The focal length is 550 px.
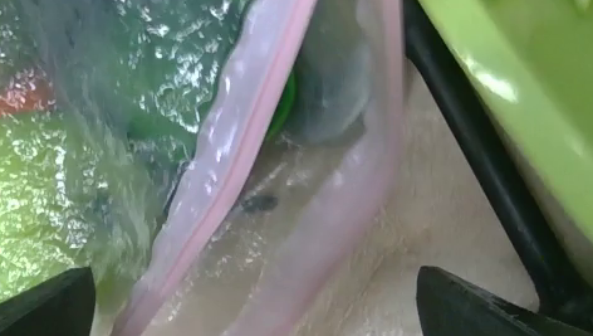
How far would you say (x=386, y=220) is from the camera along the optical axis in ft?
0.631

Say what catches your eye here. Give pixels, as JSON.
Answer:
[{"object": "zipper", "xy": [260, 72]}]

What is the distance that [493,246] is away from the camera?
172 mm

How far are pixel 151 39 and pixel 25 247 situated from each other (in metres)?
0.081

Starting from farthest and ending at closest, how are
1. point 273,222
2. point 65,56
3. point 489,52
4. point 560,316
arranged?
point 273,222 > point 65,56 > point 560,316 > point 489,52

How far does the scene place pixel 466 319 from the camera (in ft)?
0.373

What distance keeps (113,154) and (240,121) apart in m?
0.068

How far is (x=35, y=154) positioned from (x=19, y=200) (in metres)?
0.016

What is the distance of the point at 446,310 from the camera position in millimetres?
126

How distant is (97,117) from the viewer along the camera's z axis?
0.552 ft

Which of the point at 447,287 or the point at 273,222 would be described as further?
the point at 273,222

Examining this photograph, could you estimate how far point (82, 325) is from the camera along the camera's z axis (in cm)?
12.9

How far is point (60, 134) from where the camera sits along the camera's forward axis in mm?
173

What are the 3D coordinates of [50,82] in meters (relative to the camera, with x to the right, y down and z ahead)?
(-0.081, -0.028, 0.173)

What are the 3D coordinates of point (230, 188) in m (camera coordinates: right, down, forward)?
(-0.015, 0.004, 0.122)

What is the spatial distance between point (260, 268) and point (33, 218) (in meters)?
0.090

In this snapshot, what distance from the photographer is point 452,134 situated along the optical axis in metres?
0.176

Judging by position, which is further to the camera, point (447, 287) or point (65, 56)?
point (65, 56)
